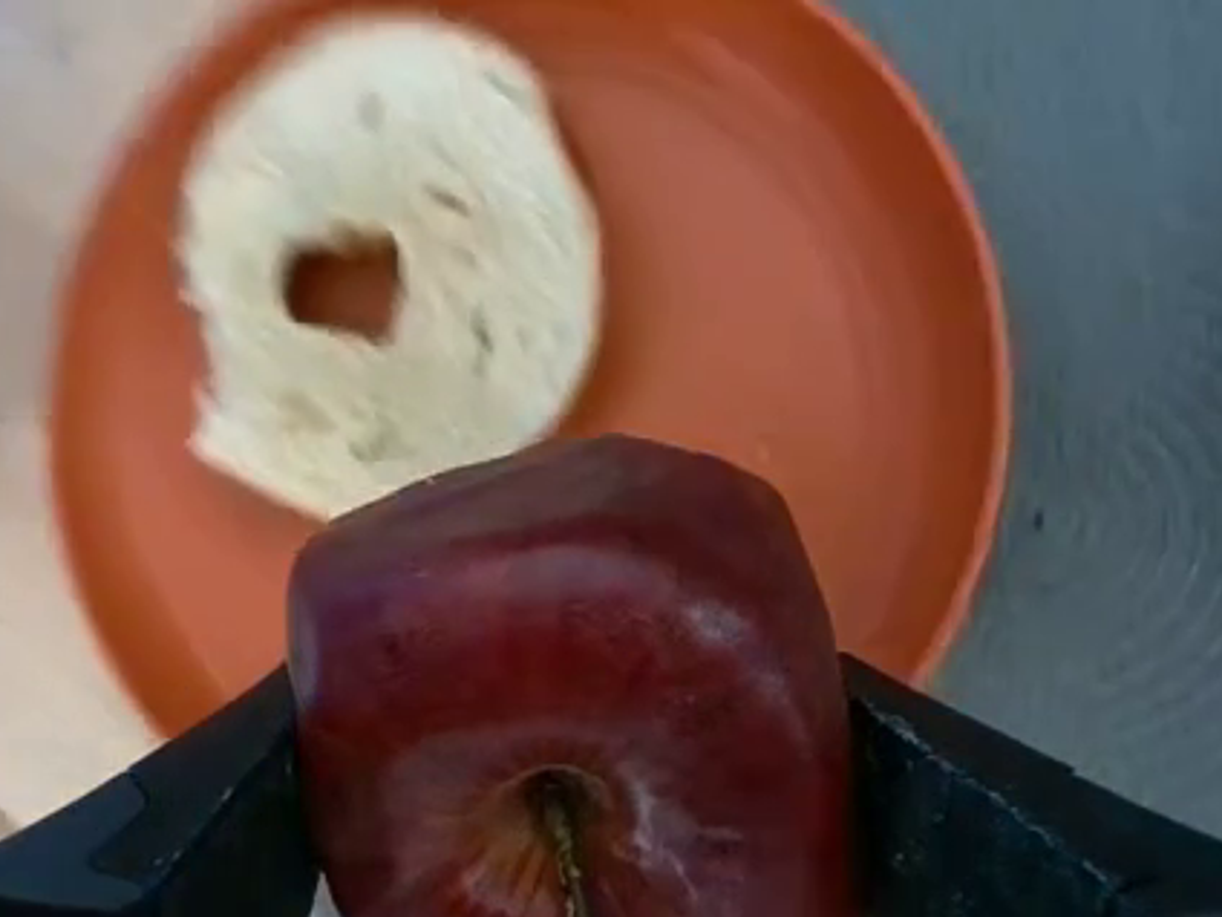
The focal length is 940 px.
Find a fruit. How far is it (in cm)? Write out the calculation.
Pixel: (566, 664)
Edges: (303, 785), (840, 692)
Size in the image = sqrt((840 - 303)**2 + (785 - 692)**2) = 545 px
Physical size ~ 5.0 cm
Depth = focal length * physical size / size in the image = 940 * 5.0 / 545 = 8.6 cm
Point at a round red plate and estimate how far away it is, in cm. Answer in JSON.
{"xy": [802, 318], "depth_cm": 18.6}
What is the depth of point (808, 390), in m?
0.187
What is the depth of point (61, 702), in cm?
25.6
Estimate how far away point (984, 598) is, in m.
0.188
